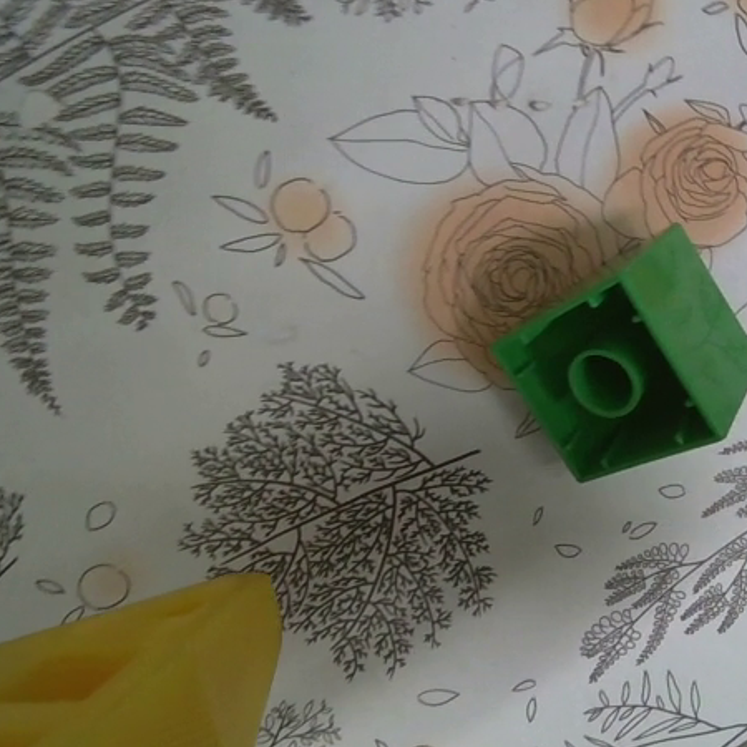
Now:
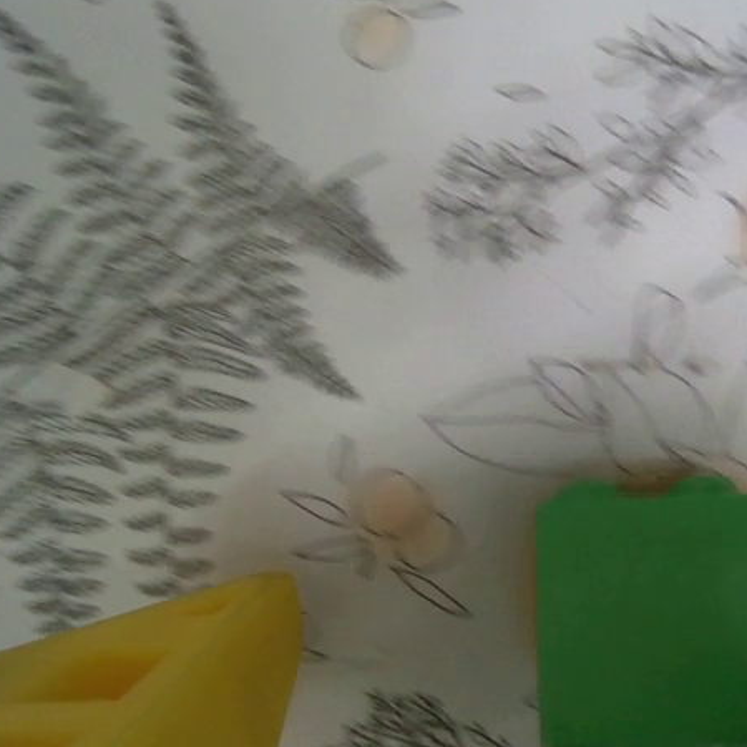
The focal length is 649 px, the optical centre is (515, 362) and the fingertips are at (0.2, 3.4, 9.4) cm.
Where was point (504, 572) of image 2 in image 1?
[390, 262]
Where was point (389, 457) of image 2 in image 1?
[300, 168]
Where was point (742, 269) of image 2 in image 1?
[567, 35]
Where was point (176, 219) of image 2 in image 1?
out of view
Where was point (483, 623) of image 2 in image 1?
[374, 304]
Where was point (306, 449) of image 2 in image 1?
[232, 160]
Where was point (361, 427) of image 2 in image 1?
[277, 143]
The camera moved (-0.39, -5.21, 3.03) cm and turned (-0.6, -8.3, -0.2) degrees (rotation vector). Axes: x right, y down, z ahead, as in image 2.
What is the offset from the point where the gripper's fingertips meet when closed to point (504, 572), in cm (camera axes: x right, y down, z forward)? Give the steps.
Match in image 1: (390, 262)
Lens distortion: small
Without the rotation = (390, 262) rotated by (0.6, 8.3, 0.2) degrees = (486, 257)
Shift in y = 257 - 572 = -315 px
Pixels from centre = 257 - 362 = -105 px
Depth = (focal length * move down - pixels from centre * move ahead) / shift = (649 * (-5.21) - (-105) * 3.03) / (-315) = (-3381.29 - (-318.15)) / (-315) = -3063.14 / (-315) = 9.7 cm
Right of the camera = (x - centre x) * depth / focal length = (504 - 515) * 9.7 / 649 = -0.2 cm
Down from the camera = (y - centre y) * depth / focal length = (572 - 362) * 9.7 / 649 = 3.1 cm
From the fingertips = (right, down, depth) - fingertips = (-0.2, 3.1, 9.7) - (0.2, 3.4, 9.4) = (-0.4, -0.3, 0.3) cm
Between the fingers? yes
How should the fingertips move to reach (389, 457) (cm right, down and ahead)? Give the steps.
Match in image 1: (300, 168)
Lens distortion: small
Without the rotation = (300, 168) rotated by (0.6, 8.3, 0.2) degrees = (400, 167)
Shift in y = 167 - 457 = -290 px
Pixels from centre = 167 - 362 = -195 px
Depth = (focal length * move down - pixels from centre * move ahead) / shift = (649 * (-5.21) - (-195) * 3.03) / (-290) = (-3381.29 - (-590.85)) / (-290) = -2790.44 / (-290) = 9.6 cm
Right of the camera = (x - centre x) * depth / focal length = (389 - 515) * 9.6 / 649 = -1.9 cm
Down from the camera = (y - centre y) * depth / focal length = (457 - 362) * 9.6 / 649 = 1.4 cm
From the fingertips = (right, down, depth) - fingertips = (-1.9, 1.4, 9.6) - (0.2, 3.4, 9.4) = (-2.1, -2.0, 0.2) cm
Between the fingers? maybe
